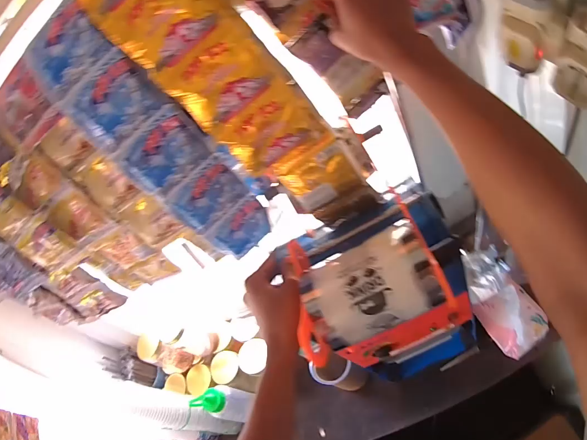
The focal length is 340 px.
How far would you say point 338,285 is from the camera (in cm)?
32.7

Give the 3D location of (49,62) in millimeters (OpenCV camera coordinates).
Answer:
(-254, -159, 259)

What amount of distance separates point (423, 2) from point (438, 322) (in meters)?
0.425

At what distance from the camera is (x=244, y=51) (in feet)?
1.006

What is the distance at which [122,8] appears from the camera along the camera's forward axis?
0.802ft

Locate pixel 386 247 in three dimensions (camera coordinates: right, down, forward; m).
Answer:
(0.089, 0.027, 0.323)

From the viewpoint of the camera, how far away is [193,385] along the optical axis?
30.72 inches

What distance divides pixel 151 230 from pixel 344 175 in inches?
10.99

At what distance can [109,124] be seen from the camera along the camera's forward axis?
31.7cm

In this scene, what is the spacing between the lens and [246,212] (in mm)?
488

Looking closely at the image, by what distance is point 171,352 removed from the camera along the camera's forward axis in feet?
2.696

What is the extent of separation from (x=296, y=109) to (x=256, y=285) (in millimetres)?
205

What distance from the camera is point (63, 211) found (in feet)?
1.302

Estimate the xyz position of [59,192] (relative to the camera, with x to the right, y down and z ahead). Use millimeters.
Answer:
(-307, -33, 373)

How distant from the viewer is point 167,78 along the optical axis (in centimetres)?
30.4

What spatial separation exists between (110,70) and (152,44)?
5.4cm
